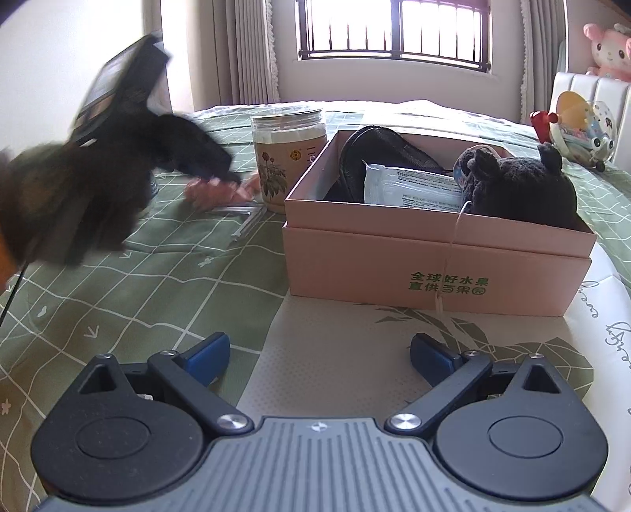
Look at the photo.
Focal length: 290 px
How far is pixel (535, 311) from where the picture was taken?
1. 16 centimeters
2. 7 centimeters
3. 3 centimeters

1. 16 centimeters

How far away from the viewer does pixel (229, 122) sit?
1. 33 centimeters
2. 51 centimeters
3. 121 centimeters
4. 78 centimeters

4. 78 centimeters

I'd like the distance from the camera to pixel (379, 394).
1. 28 centimeters
2. 61 centimeters
3. 13 centimeters
4. 130 centimeters

3. 13 centimeters

Find which of pixel (362, 93) and pixel (380, 388) lies farther from the camera.
1. pixel (362, 93)
2. pixel (380, 388)

1. pixel (362, 93)

Distance of pixel (283, 275) from the lens?
1. 21 centimeters
2. 12 centimeters

1. 21 centimeters

